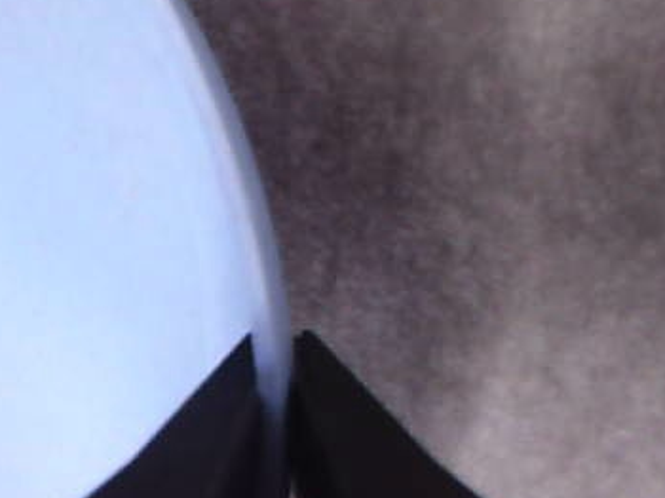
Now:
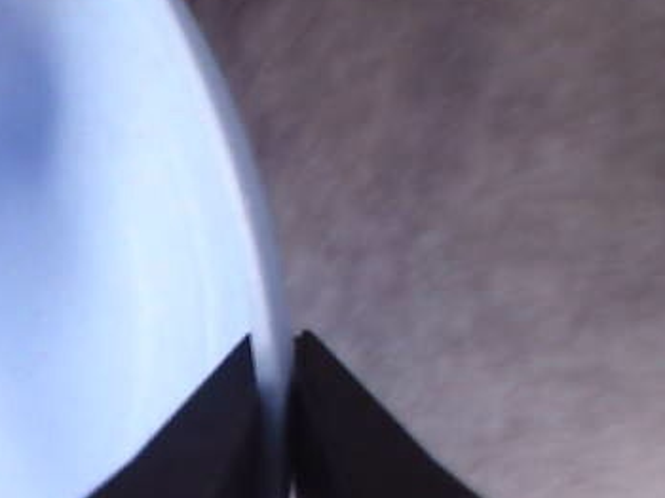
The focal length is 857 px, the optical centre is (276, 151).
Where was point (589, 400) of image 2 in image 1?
hidden
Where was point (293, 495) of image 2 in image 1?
on the gripper
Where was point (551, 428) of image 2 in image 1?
hidden
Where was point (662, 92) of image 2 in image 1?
hidden
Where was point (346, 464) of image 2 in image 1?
on the gripper
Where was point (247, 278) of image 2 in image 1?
moved
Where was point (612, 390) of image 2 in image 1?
hidden
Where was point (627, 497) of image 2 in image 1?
out of view
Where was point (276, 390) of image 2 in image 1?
on the gripper
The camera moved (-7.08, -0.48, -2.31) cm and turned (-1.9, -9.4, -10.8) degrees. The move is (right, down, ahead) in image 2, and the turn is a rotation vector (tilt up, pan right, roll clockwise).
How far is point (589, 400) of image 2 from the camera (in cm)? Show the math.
Same point in image 1: hidden, so can't triangulate
Depth ≈ 20.3 cm
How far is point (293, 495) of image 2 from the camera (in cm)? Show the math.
Same point in image 1: it moves with the camera, so can't triangulate
Depth ≈ 10.7 cm
